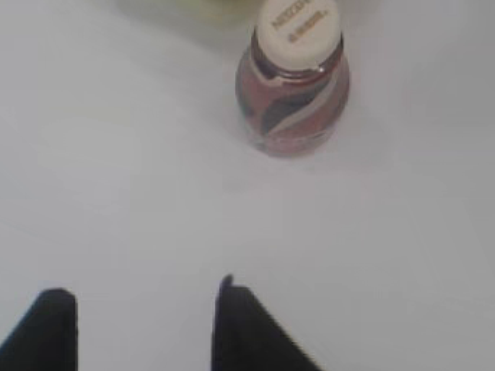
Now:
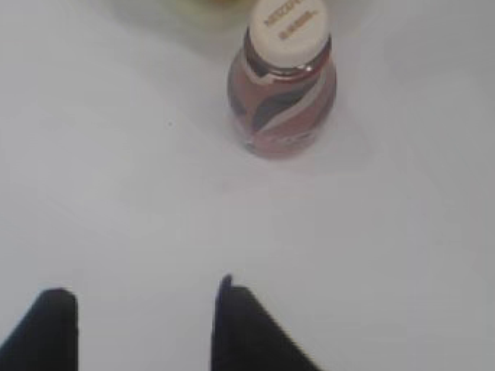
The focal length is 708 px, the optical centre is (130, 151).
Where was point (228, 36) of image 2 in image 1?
[236, 31]
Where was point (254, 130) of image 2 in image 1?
[264, 131]
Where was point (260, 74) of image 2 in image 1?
[269, 76]
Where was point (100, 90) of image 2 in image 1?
[104, 87]
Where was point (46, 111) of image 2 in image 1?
[49, 110]
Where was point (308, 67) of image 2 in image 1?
[319, 68]
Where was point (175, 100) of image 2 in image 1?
[181, 97]
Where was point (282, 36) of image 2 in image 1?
[291, 39]
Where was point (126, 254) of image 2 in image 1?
[132, 257]
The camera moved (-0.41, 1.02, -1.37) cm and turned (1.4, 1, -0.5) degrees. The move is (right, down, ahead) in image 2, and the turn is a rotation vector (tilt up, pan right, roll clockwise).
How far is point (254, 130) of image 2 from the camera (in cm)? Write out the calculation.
Same point in image 1: (264, 131)
Lens distortion: small
Corrected for the turn = (264, 131) rotated by (-1.4, -1, 0.5) degrees = (251, 149)
Parallax in y = 149 - 130 = 19 px
Pixels from centre = 149 - 151 = -2 px
Depth = (focal length * move down - pixels from centre * move ahead) / parallax = (708 * 1.02 - (-2) * (-1.37)) / 19 = (722.16 - 2.74) / 19 = 719.42 / 19 = 37.9 cm
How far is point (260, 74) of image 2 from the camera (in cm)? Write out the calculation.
Same point in image 1: (269, 76)
Lens distortion: small
Corrected for the turn = (269, 76) rotated by (-1.4, -1, 0.5) degrees = (256, 95)
Parallax in y = 95 - 74 = 21 px
Pixels from centre = 95 - 151 = -56 px
Depth = (focal length * move down - pixels from centre * move ahead) / parallax = (708 * 1.02 - (-56) * (-1.37)) / 21 = (722.16 - 76.72) / 21 = 645.44 / 21 = 30.7 cm
